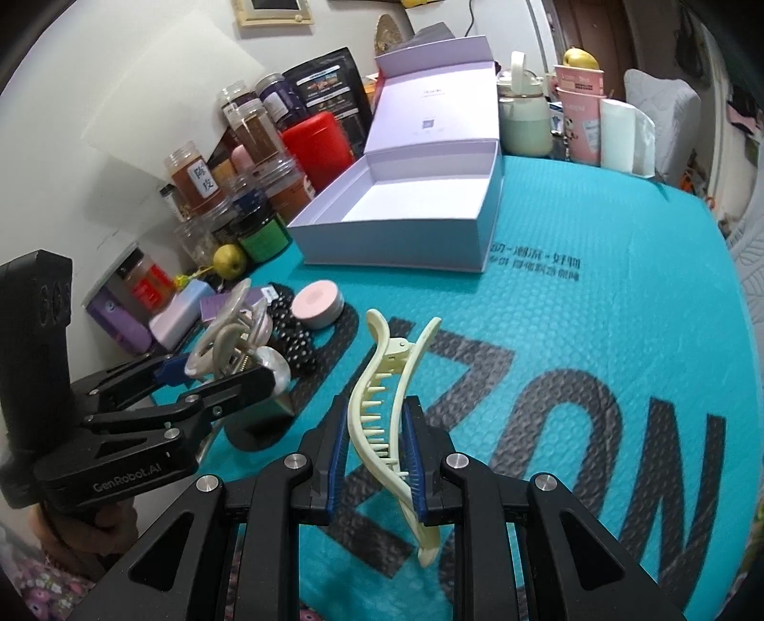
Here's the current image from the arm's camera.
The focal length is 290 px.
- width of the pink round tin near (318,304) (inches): 1.9
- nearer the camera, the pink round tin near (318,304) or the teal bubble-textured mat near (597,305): teal bubble-textured mat
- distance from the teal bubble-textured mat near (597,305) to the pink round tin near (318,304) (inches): 9.8
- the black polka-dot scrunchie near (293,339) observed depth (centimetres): 25.3
